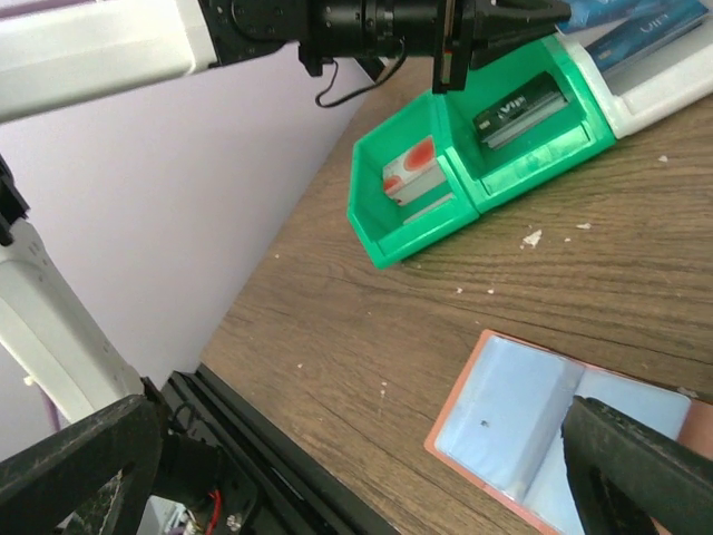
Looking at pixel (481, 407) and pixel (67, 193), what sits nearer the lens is pixel (481, 407).
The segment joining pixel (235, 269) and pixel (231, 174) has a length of 17 cm.
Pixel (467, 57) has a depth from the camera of 34 cm.
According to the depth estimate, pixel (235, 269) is 80 cm from the camera.
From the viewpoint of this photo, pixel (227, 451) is 49 cm away.
